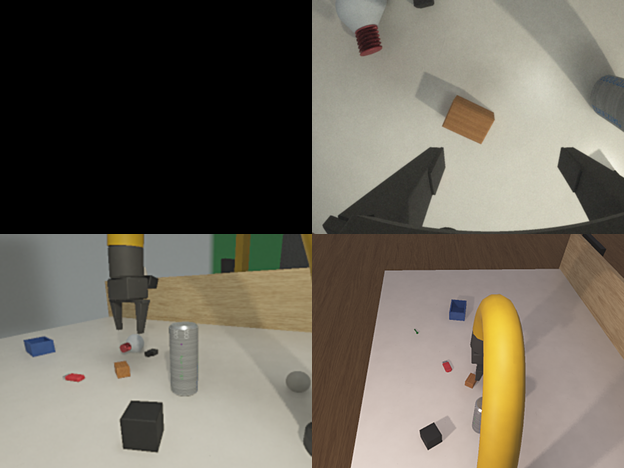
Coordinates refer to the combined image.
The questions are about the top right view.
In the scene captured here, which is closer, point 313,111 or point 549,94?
point 549,94

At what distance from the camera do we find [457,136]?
218mm

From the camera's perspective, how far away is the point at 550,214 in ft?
0.827

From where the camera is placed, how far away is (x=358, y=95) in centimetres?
21.3

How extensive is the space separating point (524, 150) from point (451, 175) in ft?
0.330

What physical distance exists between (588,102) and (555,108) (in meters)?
0.044

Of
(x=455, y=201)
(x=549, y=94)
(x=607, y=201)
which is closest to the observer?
(x=607, y=201)

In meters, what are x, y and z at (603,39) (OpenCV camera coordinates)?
(0.155, -0.091, 0.160)

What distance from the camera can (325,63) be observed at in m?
0.202

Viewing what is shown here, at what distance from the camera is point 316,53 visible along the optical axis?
0.199m

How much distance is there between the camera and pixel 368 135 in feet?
0.758

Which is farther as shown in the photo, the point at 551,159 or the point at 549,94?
the point at 551,159

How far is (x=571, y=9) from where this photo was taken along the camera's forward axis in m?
0.155

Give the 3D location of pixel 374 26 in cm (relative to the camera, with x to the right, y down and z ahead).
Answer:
(-9.5, -8.9, 15.3)

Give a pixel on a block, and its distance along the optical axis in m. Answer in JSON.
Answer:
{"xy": [468, 119], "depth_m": 0.181}

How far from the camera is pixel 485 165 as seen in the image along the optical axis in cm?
22.7

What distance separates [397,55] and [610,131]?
0.931ft

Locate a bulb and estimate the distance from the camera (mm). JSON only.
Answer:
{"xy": [363, 22], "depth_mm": 142}

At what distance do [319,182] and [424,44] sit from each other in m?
0.362
